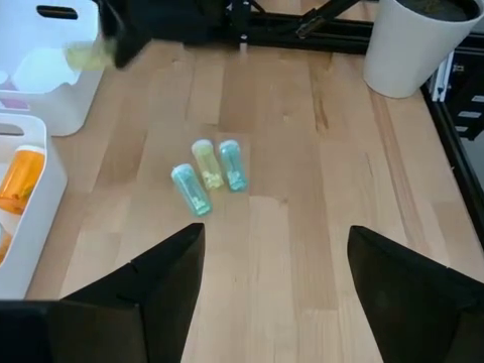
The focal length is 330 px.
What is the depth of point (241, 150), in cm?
44.0
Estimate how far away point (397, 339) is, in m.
0.076
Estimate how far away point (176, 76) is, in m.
0.510
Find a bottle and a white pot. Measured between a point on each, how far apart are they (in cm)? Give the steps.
Bottle: pixel (230, 149), depth ≈ 41.0 cm
White pot: pixel (413, 39), depth ≈ 43.4 cm
Difference across the image ≈ 28.7 cm
Depth difference = 43.4 − 41.0 = 2.4 cm
Distance = √(difference across the image² + depth difference²) = √(28.7² + 2.4²) = 28.8 cm
